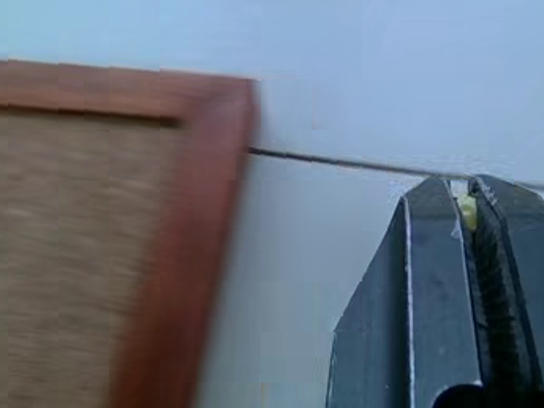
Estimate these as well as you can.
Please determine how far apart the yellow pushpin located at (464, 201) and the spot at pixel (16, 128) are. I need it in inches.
About 6.2 inches

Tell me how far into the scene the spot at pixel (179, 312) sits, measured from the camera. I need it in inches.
About 6.3 inches

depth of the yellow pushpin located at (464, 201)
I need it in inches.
About 3.3 inches

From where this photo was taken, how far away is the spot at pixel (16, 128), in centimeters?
About 19.8 centimeters

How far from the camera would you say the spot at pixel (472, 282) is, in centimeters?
About 7.0 centimeters

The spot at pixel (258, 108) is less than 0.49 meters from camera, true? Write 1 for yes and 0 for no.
1

